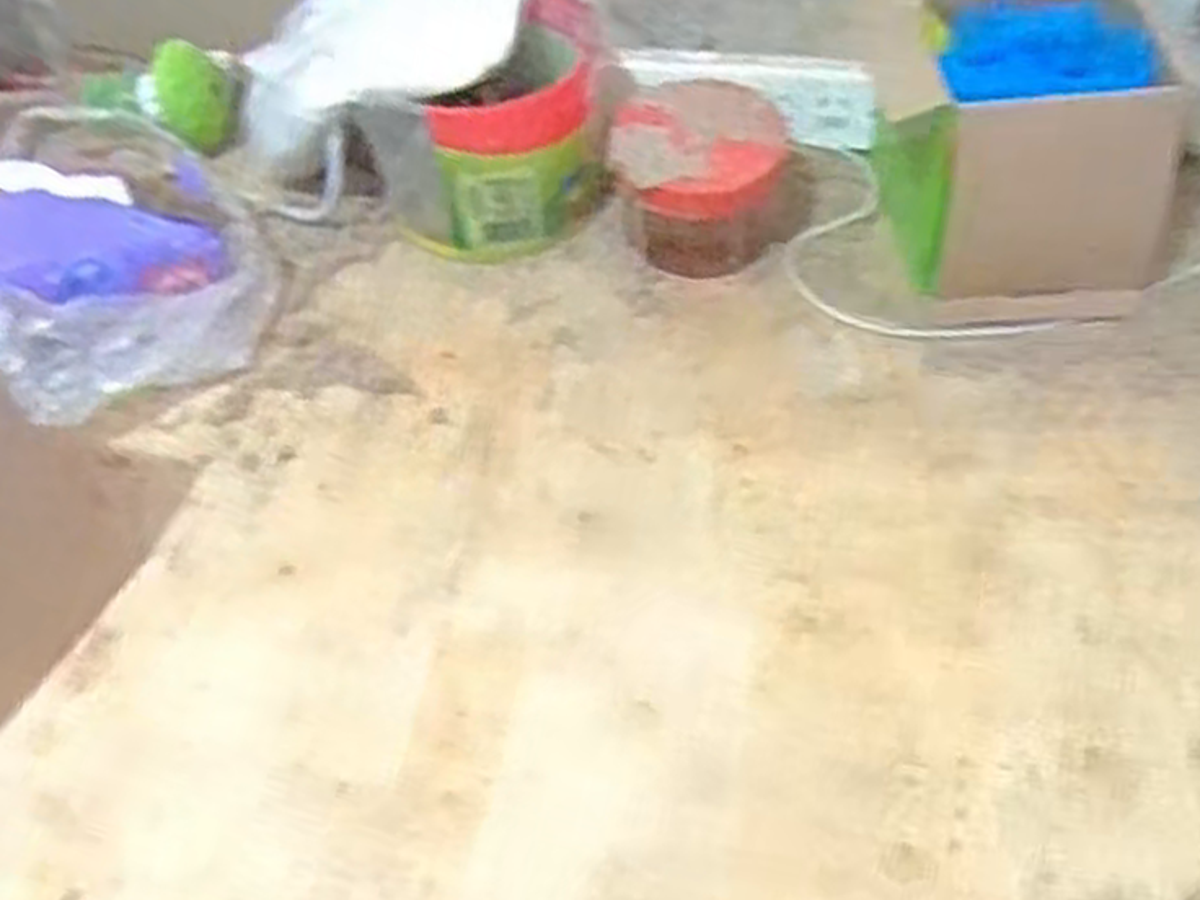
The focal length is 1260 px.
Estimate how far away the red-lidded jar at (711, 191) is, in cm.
77.6
